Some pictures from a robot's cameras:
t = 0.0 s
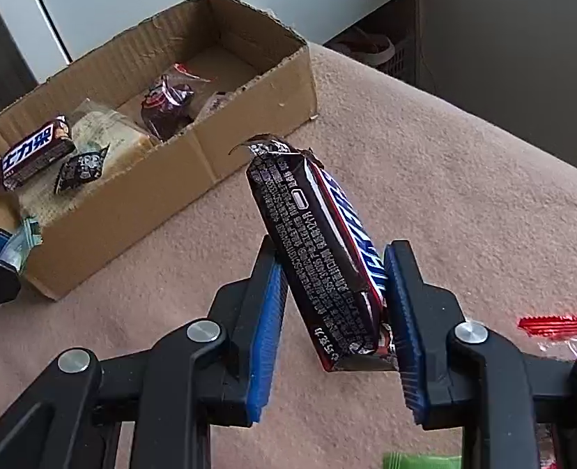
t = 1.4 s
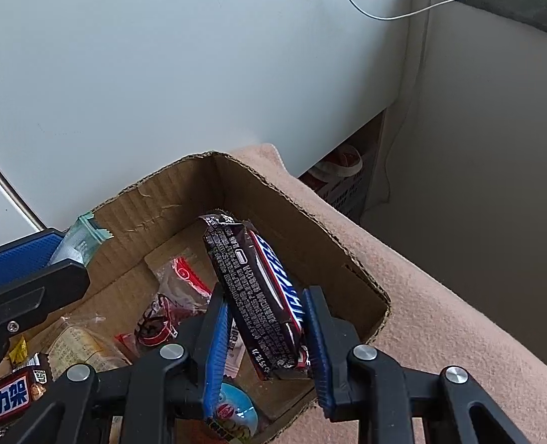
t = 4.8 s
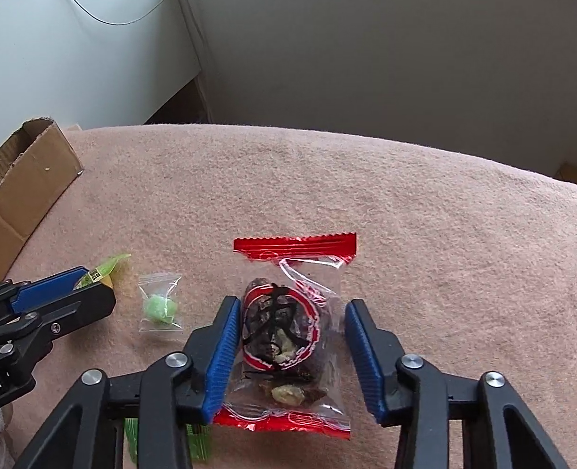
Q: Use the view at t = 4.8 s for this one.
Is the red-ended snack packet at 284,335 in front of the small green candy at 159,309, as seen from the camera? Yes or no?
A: Yes.
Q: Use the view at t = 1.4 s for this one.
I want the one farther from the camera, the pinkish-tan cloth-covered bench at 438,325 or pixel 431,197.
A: Pixel 431,197 is further.
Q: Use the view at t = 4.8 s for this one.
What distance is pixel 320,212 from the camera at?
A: It's roughly 161 mm from the lens.
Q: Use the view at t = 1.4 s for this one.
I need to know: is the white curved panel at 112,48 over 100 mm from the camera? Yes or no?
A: Yes.
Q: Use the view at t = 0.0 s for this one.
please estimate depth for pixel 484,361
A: I'd estimate 73 mm.
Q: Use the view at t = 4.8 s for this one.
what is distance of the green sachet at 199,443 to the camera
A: 97 mm, roughly.
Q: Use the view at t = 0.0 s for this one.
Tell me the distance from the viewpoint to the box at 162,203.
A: 279 mm from the camera.
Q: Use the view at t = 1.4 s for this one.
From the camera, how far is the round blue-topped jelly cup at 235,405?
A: About 145 mm.
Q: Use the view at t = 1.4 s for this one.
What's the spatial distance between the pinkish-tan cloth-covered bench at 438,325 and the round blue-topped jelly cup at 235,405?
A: approx 141 mm
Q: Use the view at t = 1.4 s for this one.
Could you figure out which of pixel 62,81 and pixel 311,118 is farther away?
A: Pixel 311,118.
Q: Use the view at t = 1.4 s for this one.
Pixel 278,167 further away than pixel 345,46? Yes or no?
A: No.
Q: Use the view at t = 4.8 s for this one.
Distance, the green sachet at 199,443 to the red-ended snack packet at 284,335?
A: They're about 66 mm apart.
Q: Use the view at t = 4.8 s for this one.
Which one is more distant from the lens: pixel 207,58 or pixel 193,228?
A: Farther: pixel 207,58
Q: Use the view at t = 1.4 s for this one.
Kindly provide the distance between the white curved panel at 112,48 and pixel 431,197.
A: It comes to 696 mm.
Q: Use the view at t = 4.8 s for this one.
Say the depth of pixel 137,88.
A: Roughly 499 mm from the viewpoint.
